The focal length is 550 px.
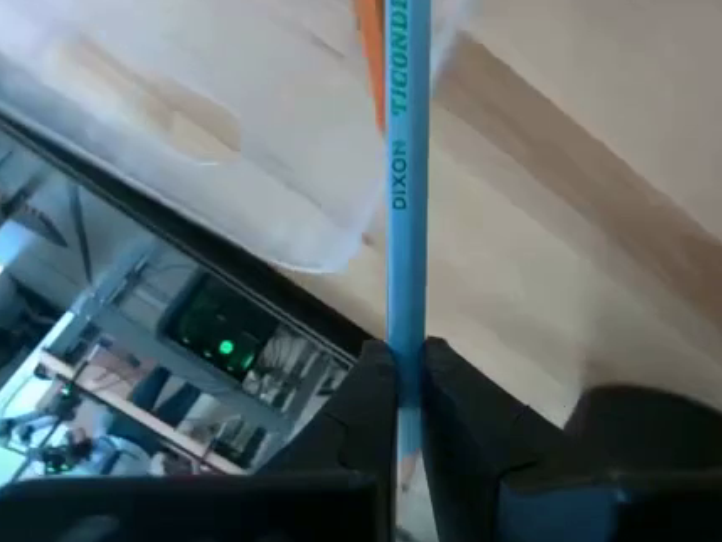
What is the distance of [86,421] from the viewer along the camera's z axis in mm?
2870

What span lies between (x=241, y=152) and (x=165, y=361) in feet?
9.12

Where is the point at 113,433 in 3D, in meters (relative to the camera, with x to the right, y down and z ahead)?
(-1.333, 0.874, 2.899)

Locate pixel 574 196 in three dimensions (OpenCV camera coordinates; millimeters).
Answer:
(71, -25, 182)

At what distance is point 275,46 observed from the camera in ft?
0.63

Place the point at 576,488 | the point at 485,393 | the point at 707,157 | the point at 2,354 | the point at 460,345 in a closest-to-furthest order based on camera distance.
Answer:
1. the point at 576,488
2. the point at 485,393
3. the point at 707,157
4. the point at 460,345
5. the point at 2,354

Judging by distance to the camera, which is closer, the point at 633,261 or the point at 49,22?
the point at 633,261

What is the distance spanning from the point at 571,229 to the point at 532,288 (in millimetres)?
46

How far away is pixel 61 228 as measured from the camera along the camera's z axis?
351.1cm

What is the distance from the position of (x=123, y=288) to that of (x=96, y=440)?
82.7 cm

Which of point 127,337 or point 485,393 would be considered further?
point 127,337

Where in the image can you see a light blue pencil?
(408, 184)

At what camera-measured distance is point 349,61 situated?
181mm

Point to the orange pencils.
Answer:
[364, 5]

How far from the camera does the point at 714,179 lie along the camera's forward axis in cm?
15.2

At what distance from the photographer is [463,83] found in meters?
0.17

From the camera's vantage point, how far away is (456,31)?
0.503 ft

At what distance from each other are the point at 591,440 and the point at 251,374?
2.77 meters

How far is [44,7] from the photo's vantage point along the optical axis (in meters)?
0.24
